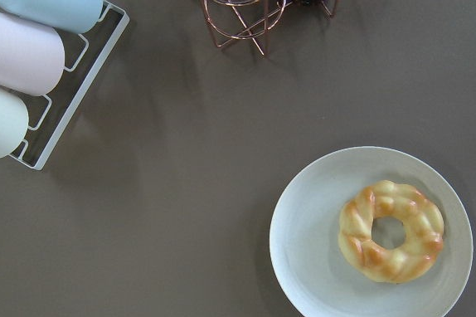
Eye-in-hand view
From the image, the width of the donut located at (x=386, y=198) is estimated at 10cm.
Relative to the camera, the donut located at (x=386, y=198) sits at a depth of 39cm.
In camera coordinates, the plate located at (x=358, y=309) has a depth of 41cm.
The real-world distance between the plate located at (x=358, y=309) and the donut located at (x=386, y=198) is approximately 12cm.
